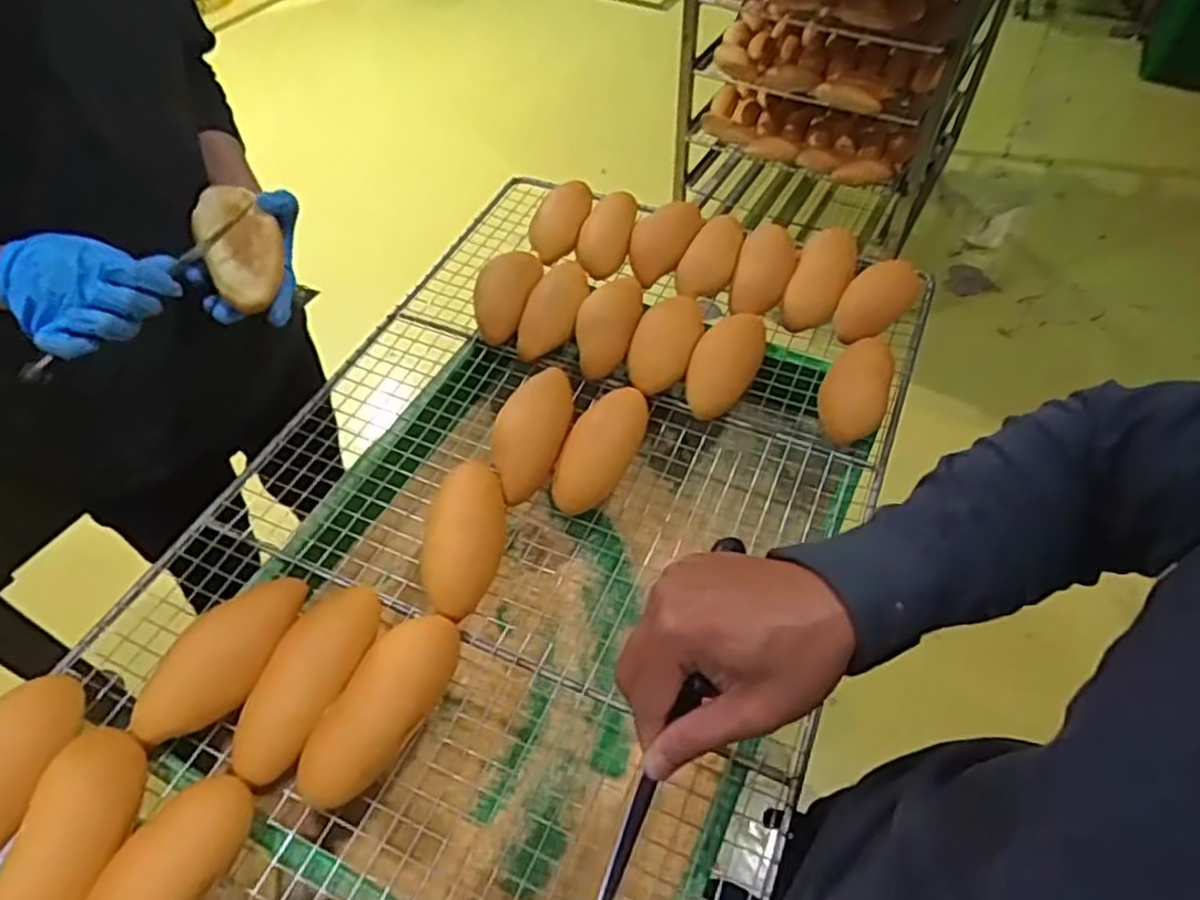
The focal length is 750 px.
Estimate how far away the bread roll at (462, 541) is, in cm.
63.1
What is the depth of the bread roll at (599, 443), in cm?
69.5
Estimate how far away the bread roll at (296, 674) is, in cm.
53.6
